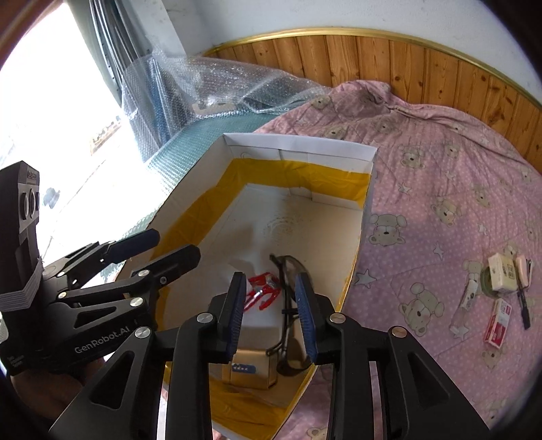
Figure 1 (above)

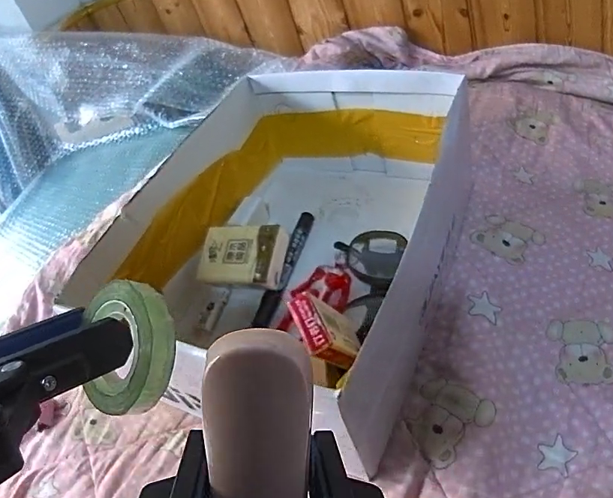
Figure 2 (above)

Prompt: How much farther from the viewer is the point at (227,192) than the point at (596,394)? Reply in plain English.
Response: Depth difference is 18.6cm.

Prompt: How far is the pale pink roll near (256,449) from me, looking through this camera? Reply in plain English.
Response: The depth is 9.0cm.

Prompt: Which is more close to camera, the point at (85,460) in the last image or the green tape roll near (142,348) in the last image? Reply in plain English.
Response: The closer one is the green tape roll near (142,348) in the last image.

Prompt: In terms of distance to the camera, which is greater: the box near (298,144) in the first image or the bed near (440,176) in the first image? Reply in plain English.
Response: The bed, by depth.

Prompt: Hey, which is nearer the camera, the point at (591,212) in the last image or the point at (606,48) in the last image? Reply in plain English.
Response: The point at (591,212) in the last image is nearer.

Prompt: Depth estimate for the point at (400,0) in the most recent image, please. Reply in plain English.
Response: Roughly 57.6cm from the viewpoint.

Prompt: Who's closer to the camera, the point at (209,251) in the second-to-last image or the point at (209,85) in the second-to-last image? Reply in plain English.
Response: The point at (209,251) in the second-to-last image is the nearer one.

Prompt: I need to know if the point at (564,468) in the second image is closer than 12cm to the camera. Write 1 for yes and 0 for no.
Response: 0

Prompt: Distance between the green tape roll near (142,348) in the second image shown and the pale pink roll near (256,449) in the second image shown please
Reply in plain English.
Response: It comes to 7.9cm.

